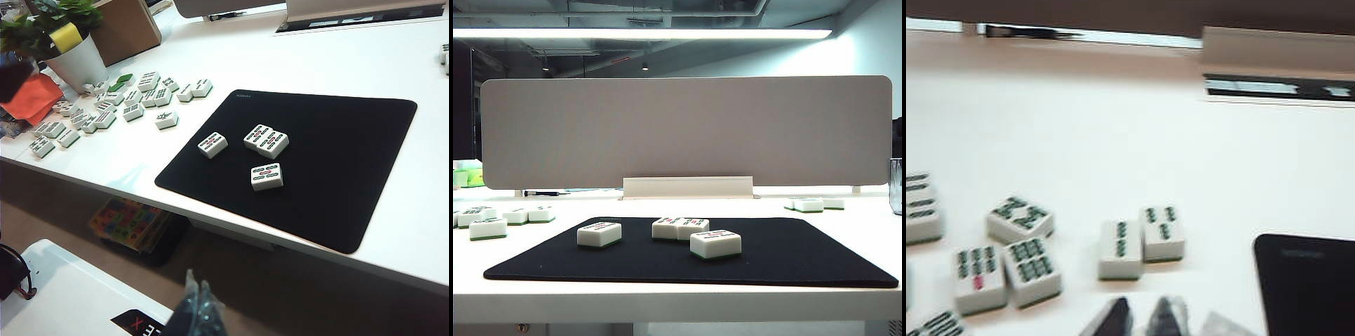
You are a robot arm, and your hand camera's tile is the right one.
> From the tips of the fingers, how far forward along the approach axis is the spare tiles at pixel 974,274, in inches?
8.1 inches.
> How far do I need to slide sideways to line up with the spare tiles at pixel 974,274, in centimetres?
Left 14.6 centimetres.
